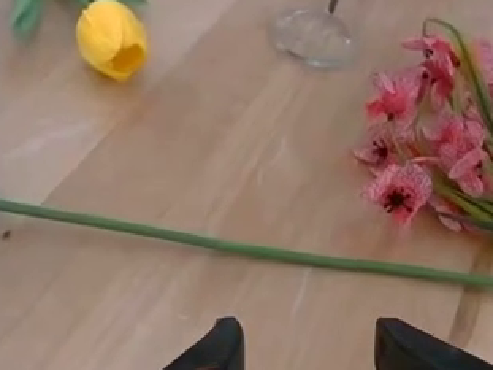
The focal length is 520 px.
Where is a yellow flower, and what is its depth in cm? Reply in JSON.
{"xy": [108, 27], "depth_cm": 24.2}
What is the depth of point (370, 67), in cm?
31.4
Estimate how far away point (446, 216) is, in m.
0.26
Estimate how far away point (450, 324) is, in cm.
24.1
